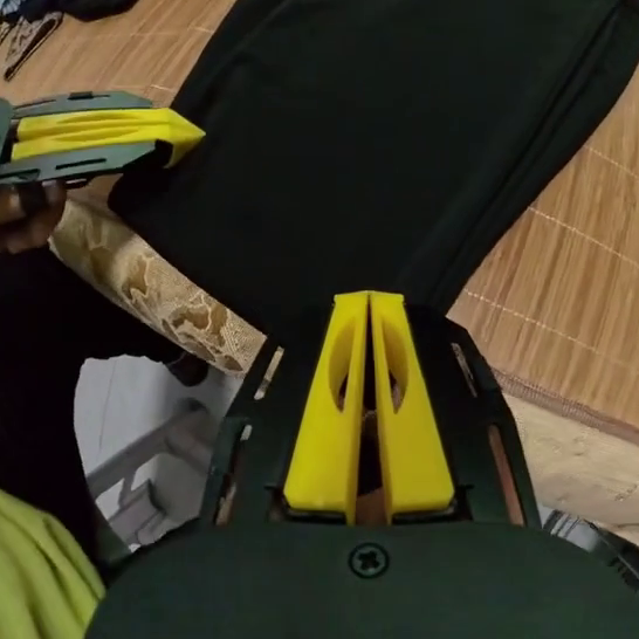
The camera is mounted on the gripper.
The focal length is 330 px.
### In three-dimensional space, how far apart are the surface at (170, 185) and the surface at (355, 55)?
About 0.143 meters

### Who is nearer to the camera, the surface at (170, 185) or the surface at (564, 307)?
The surface at (564, 307)

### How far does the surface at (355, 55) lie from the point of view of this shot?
About 0.168 meters

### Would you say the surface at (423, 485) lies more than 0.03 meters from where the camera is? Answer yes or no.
Yes

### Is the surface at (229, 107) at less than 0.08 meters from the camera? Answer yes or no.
No

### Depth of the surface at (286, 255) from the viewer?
About 0.175 meters

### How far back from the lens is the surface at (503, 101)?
About 0.148 meters

